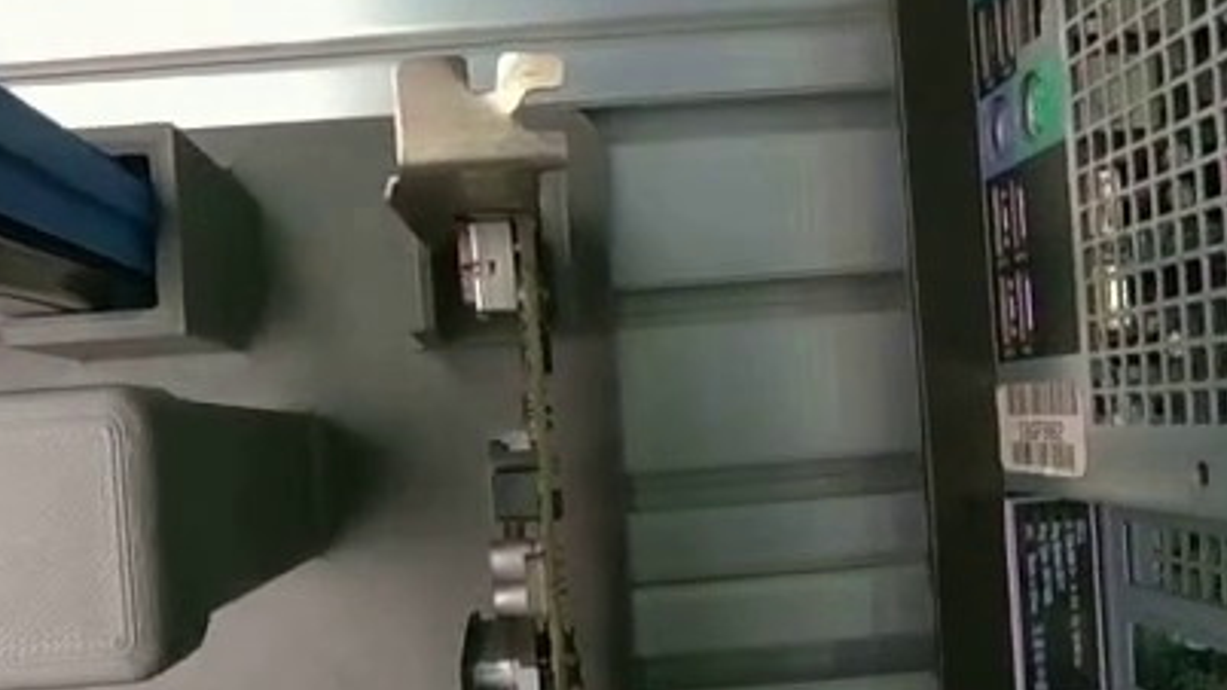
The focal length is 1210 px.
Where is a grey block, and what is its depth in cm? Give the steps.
Location: (62, 535)
Opposite edges: (89, 390), (111, 682)
Span in pixels = sqrt((111 - 89)^2 + (682 - 390)^2) = 293 px
Physical span ≈ 2.8 cm
Distance from the camera = focal length * physical span / span in pixels = 1210 * 2.8 / 293 = 11.6 cm
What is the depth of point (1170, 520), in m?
0.186
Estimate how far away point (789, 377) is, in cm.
25.9
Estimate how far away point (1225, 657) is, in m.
0.200
